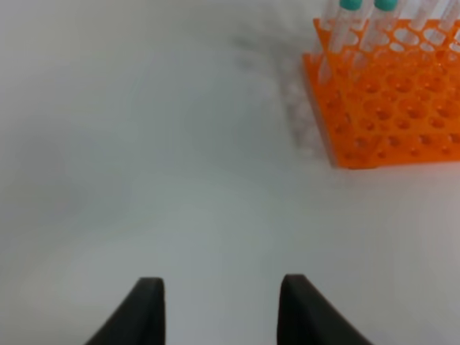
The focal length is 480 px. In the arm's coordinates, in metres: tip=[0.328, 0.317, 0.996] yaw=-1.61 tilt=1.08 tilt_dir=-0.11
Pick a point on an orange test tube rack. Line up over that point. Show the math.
Orange test tube rack: pixel (384, 103)
Going straight down, the gripper lands: below the image
Error right in the image: about 0.200 m
Error up in the image: about 0.324 m
Image right, in the arm's axes = (cos(yaw), sin(yaw)) = (cos(-1.61), sin(-1.61)) = (-0.039, -0.999)
Image up, in the arm's axes = (-sin(yaw), cos(yaw)) = (0.999, -0.039)
Move = error right * image right + error up * image up = 0.200 * (-0.039, -0.999) + 0.324 * (0.999, -0.039) = (0.316, -0.212) m
Target = tip + move = (0.328, 0.317) + (0.316, -0.212) = (0.644, 0.105) m
Length of the move = sqrt(0.316^2 + (-0.212)^2) = 0.381 m
Lined up before the move (within 0.02 m)? 0.381 >= 0.02, so no
